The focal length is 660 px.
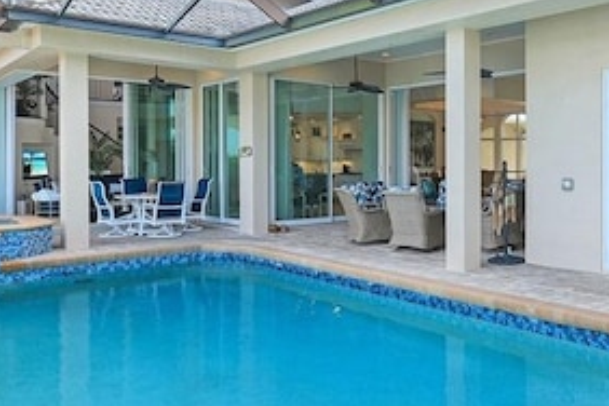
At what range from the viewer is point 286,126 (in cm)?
1298

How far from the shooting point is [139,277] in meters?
10.0

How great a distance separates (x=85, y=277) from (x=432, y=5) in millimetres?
6106

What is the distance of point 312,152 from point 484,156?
484cm

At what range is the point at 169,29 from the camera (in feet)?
34.2

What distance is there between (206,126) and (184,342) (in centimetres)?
820

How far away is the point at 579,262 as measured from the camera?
7.53 metres

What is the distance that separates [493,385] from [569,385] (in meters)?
0.58

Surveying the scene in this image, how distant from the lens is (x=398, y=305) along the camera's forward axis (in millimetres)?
7568

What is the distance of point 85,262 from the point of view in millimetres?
9979

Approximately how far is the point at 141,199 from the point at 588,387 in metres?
8.87

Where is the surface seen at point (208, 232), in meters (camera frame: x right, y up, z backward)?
(-1.63, -0.51, -12.53)

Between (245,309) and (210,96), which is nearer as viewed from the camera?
(245,309)

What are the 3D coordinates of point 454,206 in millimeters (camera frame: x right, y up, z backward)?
(1829, -38, -7799)

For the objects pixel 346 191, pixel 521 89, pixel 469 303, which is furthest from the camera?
pixel 521 89

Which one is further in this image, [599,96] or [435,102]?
[435,102]

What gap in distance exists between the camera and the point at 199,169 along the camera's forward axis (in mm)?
14428

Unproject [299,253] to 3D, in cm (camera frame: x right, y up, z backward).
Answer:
(-2, -70, -947)

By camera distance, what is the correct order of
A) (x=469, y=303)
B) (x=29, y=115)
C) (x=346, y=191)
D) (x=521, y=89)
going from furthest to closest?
1. (x=29, y=115)
2. (x=521, y=89)
3. (x=346, y=191)
4. (x=469, y=303)

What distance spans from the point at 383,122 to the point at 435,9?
18.9ft

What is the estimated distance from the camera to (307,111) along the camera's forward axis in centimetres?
1318

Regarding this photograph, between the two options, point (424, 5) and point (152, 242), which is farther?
point (152, 242)

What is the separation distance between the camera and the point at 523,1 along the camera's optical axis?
641 centimetres
